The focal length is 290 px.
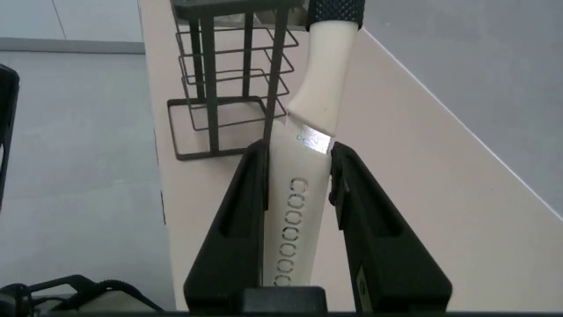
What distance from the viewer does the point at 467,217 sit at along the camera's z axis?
1.294ft

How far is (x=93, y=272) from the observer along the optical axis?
958 mm

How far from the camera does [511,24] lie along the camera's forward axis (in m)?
0.50

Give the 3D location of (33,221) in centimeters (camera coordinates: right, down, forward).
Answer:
(-89.2, 22.4, 104.3)

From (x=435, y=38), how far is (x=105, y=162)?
1.29 meters

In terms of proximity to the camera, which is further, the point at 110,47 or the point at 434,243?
the point at 110,47

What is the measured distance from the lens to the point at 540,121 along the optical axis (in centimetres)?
47.8

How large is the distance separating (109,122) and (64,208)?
0.47m

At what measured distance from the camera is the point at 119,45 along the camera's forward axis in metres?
1.67

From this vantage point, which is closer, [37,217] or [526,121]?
[526,121]

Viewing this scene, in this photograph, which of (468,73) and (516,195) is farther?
(468,73)

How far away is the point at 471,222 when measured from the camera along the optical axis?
389 millimetres

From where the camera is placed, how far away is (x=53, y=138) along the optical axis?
1.29 m

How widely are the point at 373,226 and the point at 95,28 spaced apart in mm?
1956

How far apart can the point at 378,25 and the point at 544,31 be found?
39.7 cm

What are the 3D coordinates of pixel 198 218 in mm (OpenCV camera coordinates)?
(-91, 67, 327)

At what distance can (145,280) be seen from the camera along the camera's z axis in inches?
37.84

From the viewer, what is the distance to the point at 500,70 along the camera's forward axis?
529 mm

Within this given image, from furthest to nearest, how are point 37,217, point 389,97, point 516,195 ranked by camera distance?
point 37,217 > point 389,97 > point 516,195

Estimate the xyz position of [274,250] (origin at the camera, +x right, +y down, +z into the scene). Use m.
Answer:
(-0.002, 0.041, 0.128)

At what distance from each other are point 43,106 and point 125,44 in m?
0.56

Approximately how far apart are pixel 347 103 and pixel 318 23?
0.43 meters

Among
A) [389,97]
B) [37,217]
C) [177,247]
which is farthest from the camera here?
[37,217]
